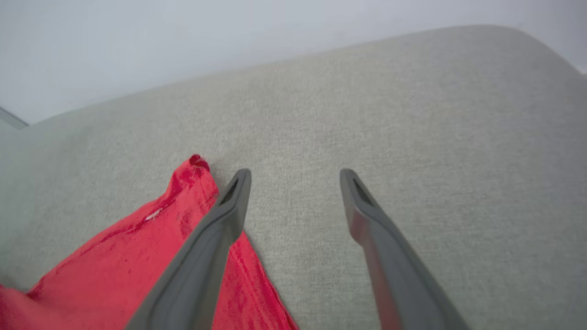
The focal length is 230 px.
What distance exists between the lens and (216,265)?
6.7 centimetres

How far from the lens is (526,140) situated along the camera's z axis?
0.614 feet

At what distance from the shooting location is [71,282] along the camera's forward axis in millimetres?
203

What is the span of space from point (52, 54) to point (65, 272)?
25.34 inches

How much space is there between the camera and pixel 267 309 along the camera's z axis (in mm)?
156

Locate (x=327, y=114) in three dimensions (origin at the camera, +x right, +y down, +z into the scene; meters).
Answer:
(0.039, -0.053, 0.251)

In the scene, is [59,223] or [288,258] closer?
[288,258]

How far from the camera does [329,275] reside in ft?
0.535

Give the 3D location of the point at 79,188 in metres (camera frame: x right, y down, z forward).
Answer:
(-0.278, 0.035, 0.282)

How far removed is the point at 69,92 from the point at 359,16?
836 mm

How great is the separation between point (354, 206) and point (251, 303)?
0.420ft

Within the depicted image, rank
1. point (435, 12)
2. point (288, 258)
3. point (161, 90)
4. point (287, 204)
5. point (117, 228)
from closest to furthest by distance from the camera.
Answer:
point (288, 258), point (287, 204), point (117, 228), point (161, 90), point (435, 12)

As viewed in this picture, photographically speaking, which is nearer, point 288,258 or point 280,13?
point 288,258

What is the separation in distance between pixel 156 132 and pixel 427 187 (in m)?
0.332

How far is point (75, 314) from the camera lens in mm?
183

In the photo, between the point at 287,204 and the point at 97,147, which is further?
the point at 97,147

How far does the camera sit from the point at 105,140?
1.089 feet

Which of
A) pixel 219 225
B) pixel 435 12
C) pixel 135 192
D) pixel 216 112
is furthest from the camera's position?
pixel 435 12

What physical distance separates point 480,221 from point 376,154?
93mm

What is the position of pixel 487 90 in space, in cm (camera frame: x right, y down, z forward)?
(20.6, -7.6, 22.9)

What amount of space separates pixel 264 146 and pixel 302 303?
0.150 metres

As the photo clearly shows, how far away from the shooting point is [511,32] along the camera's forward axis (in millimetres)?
288

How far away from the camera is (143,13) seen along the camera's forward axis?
461 millimetres
